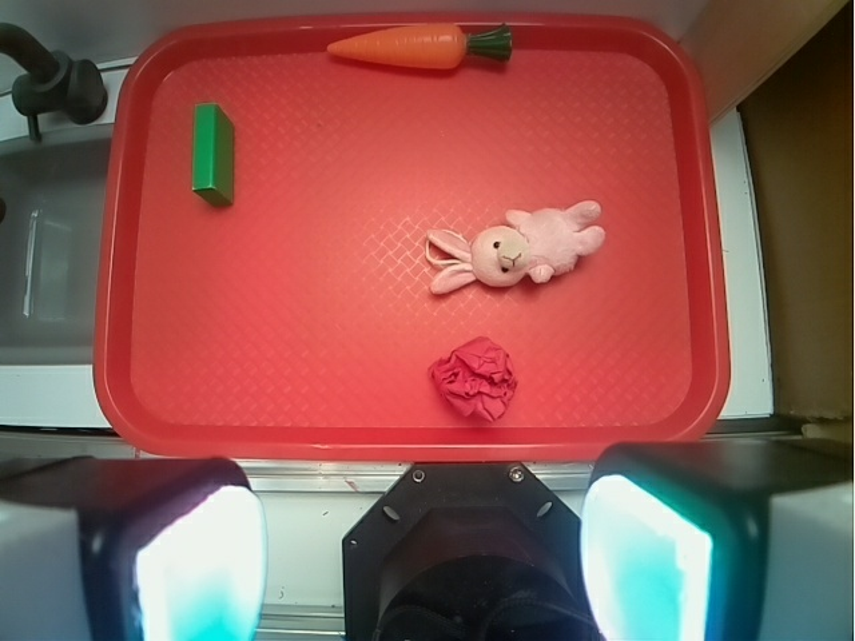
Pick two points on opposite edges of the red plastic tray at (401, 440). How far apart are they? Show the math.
True size ~ 41.1 cm
Edge pixels: (103, 238), (719, 238)
Size in pixels = 719 - 103 = 616 px
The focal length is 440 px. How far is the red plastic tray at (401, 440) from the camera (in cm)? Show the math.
Depth = focal length * true size / size in pixels = 440 * 41.1 / 616 = 29.4 cm
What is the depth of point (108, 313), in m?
0.285
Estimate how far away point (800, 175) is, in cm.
25.6
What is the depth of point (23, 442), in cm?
29.7
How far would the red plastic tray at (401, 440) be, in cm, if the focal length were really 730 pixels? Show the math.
Depth = focal length * true size / size in pixels = 730 * 41.1 / 616 = 48.7 cm
